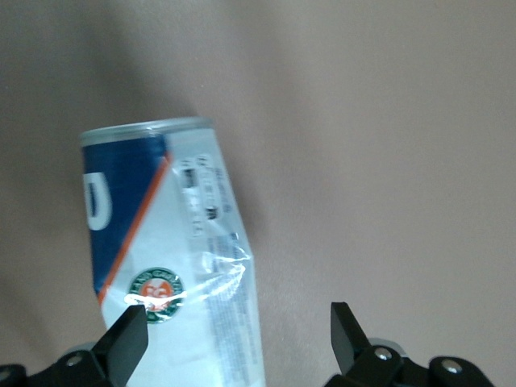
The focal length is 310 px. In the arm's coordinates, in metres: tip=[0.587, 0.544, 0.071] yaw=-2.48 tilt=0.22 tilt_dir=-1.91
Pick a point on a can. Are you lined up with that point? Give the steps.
Can: at (171, 251)
Going straight down, the gripper lands at: (235, 297)
Gap right in the picture ≈ -0.034 m
Gap up in the picture ≈ 0.029 m
Picture right, in the arm's axes = (cos(yaw), sin(yaw)) = (cos(-2.48), sin(-2.48)) = (-0.789, -0.614)
Picture up, in the arm's axes = (-sin(yaw), cos(yaw)) = (0.614, -0.789)
Move = gap right × picture right + gap up × picture up = -0.034 × (-0.789, -0.614) + 0.029 × (0.614, -0.789) = (0.045, -0.002) m
Goal = tip + move = (0.587, 0.544) + (0.045, -0.002) = (0.632, 0.542) m
Distance to move = √(0.045² + (-0.002)²) = 0.045 m
Lined up (within 0.02 m)? 0.045 ≥ 0.02, so no
